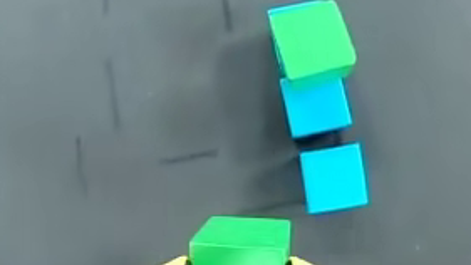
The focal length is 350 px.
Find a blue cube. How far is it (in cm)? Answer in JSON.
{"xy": [334, 178], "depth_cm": 16.5}
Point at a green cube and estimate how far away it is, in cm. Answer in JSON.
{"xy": [238, 254], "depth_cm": 10.3}
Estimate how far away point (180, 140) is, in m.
0.21
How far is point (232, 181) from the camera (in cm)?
20.3
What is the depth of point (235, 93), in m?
0.21
